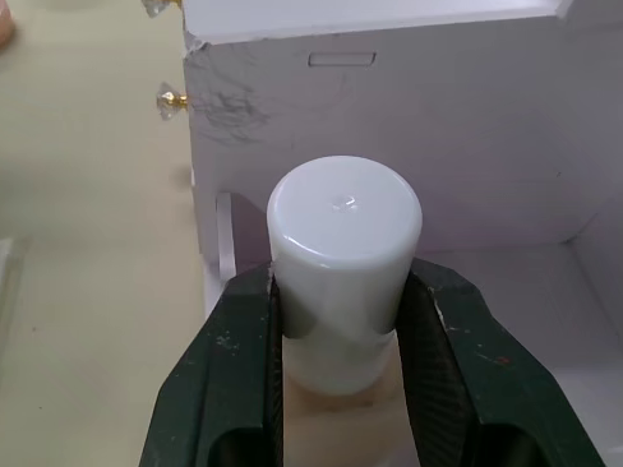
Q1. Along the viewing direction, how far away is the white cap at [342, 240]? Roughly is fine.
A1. 8 centimeters

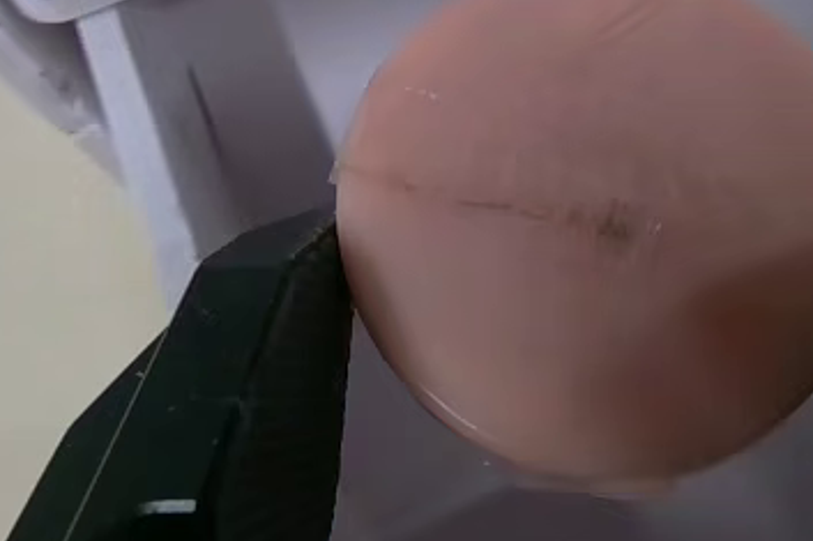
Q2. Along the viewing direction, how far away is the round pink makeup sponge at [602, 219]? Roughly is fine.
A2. 9 centimeters

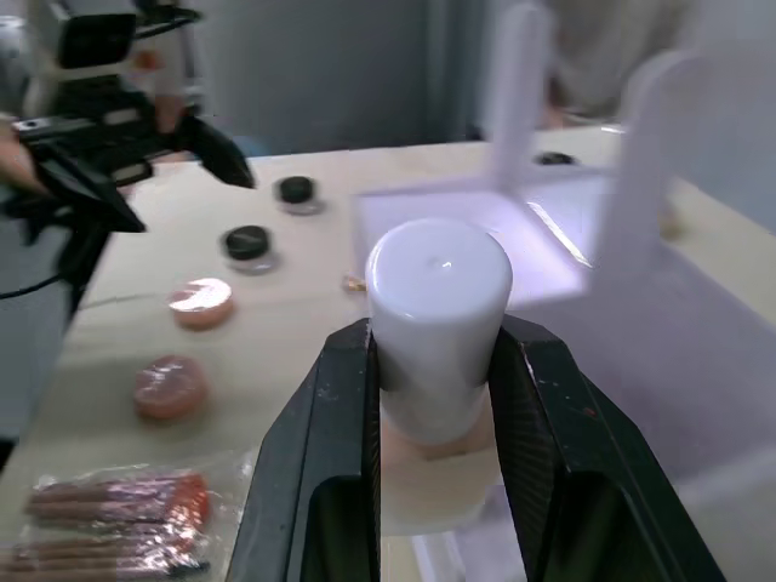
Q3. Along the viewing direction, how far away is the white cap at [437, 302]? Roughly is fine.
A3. 8 centimeters

